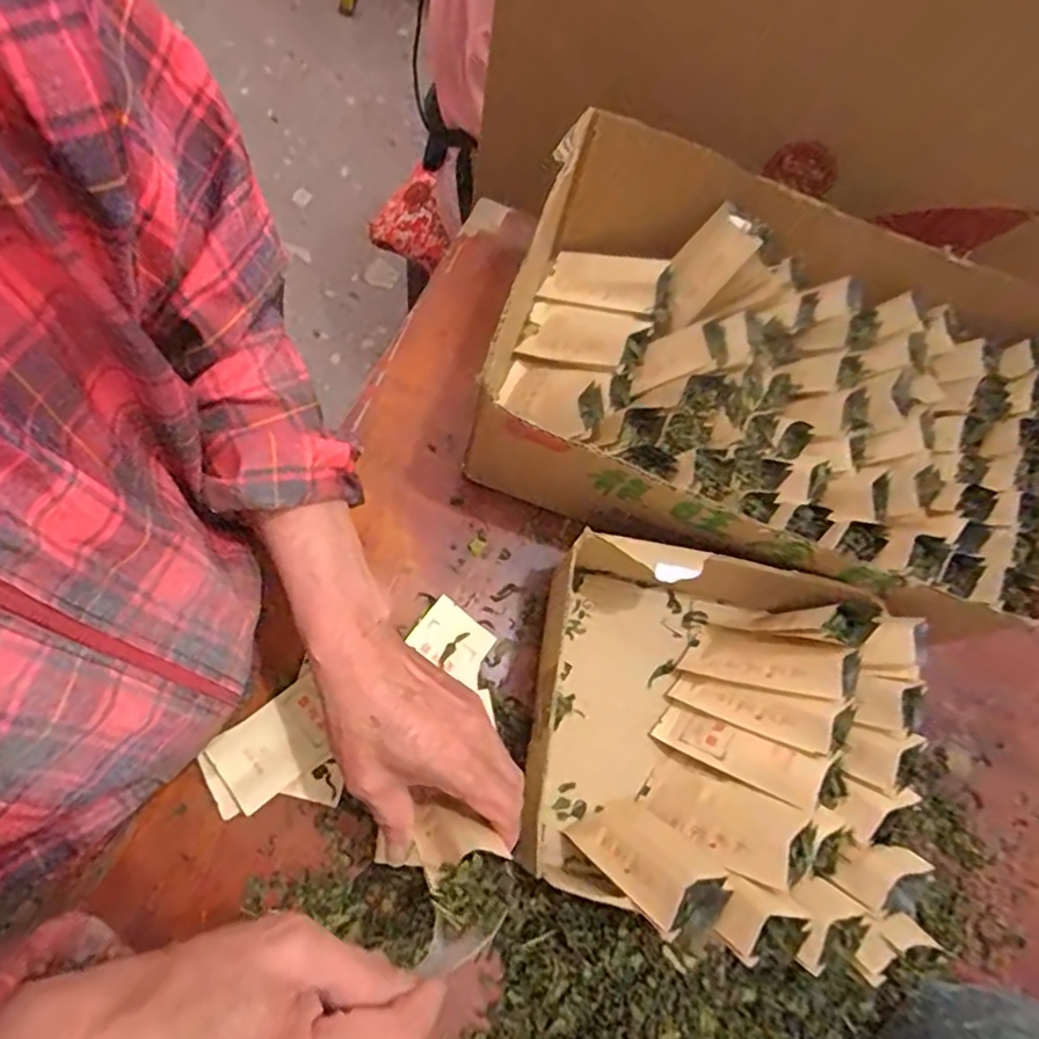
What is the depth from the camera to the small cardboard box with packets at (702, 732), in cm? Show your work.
Edges: (744, 561), (744, 964)
True size parallel to the image plane ~ 26.5 cm
Size in the image = 964 - 561 = 403 px
Focal length ~ 670 px
Distance from the camera = focal length * true size / size in the image = 670 * 26.5 / 403 = 44.1 cm
